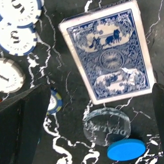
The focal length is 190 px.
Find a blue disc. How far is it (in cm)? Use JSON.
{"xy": [126, 149], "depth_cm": 24.1}
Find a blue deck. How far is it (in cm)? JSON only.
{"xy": [110, 56], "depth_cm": 16.7}
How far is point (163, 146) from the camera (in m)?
0.12
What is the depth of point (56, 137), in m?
0.25
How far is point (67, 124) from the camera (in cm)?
23.6
